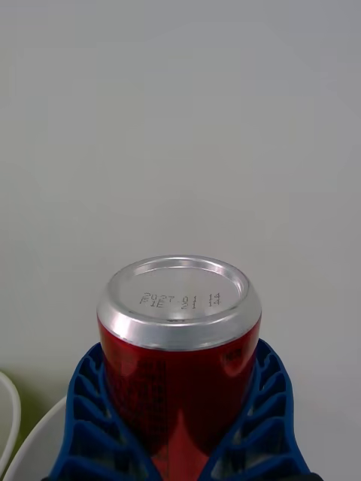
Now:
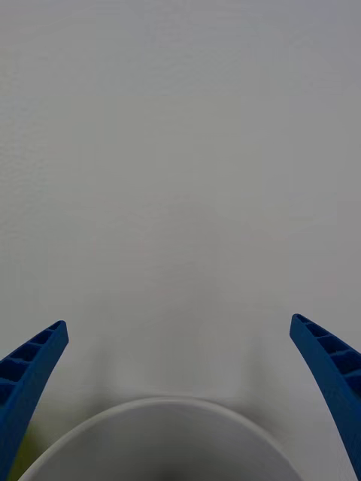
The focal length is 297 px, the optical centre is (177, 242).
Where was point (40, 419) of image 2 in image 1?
[47, 389]
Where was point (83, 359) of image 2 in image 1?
[78, 337]
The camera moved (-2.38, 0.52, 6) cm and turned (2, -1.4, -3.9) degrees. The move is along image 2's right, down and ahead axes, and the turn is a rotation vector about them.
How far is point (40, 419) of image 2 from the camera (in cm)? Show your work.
Same point in image 1: (47, 389)
Lens distortion: small
With the camera's turn undone = (47, 389) rotated by (-2, 1.4, 3.9) degrees = (43, 391)
Shift in y = 391 - 419 = -28 px
Pixels from centre = 391 - 242 = 149 px
Depth = (focal length * move down - pixels from centre * move ahead) / shift = (297 * 0.52 - 149 * 6) / (-28) = (154.44 - 894) / (-28) = -739.56 / (-28) = 26.4 cm
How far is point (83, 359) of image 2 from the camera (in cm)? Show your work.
Same point in image 1: (78, 337)
Lens distortion: small
With the camera's turn undone = (78, 337) rotated by (-2, 1.4, 3.9) degrees = (78, 341)
Shift in y = 341 - 359 = -18 px
Pixels from centre = 341 - 242 = 99 px
Depth = (focal length * move down - pixels from centre * move ahead) / shift = (297 * 0.52 - 99 * 6) / (-18) = (154.44 - 594) / (-18) = -439.56 / (-18) = 24.4 cm
